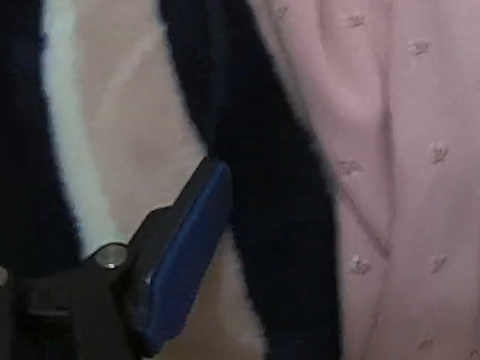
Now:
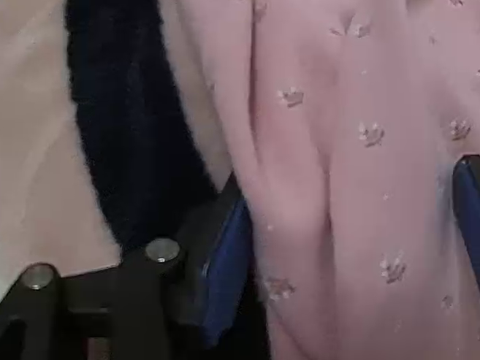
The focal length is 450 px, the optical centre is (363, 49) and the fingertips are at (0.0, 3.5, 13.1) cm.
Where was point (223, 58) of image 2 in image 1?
out of view
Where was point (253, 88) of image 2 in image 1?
[322, 12]
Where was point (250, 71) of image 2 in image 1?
[319, 0]
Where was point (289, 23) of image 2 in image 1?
out of view
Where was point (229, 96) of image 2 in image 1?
[301, 17]
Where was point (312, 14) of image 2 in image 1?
out of view
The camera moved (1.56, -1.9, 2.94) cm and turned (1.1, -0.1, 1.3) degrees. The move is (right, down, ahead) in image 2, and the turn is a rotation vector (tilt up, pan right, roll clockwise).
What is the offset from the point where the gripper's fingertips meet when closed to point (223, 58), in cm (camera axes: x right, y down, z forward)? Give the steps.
In image 1: out of view, so can't triangulate
Depth by eye ≈ 12.2 cm
Right of the camera = (x - centre x) × depth / focal length = (223 - 363) × 12.2 / 450 = -3.8 cm
Down from the camera = (y - centre y) × depth / focal length = (58 - 49) × 12.2 / 450 = 0.2 cm
From the fingertips = (right, down, depth) - fingertips = (-3.8, 0.2, 12.2) - (0.0, 3.5, 13.1) = (-3.8, -3.3, -0.9) cm
Between the fingers? no
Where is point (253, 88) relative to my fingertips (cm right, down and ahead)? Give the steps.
In image 1: (322, 12)
Lens distortion: small
With the camera's turn undone = (322, 12) rotated by (-1.1, 0.1, -1.3) degrees = (322, 22)
Disparity in x = 322 - 253 = 69 px
Pixels from centre = 322 - 363 = -41 px
Depth = (focal length × move right - pixels from centre × move ahead) / disparity = (450 × 1.56 - (-41) × 2.94) / 69 = (702 - (-120.54)) / 69 = 822.54 / 69 = 11.9 cm
Right of the camera = (x - centre x) × depth / focal length = (253 - 363) × 11.9 / 450 = -2.9 cm
Down from the camera = (y - centre y) × depth / focal length = (88 - 49) × 11.9 / 450 = 1.0 cm
From the fingertips = (right, down, depth) - fingertips = (-2.9, 1.0, 11.9) - (0.0, 3.5, 13.1) = (-2.9, -2.5, -1.2) cm
Between the fingers? no
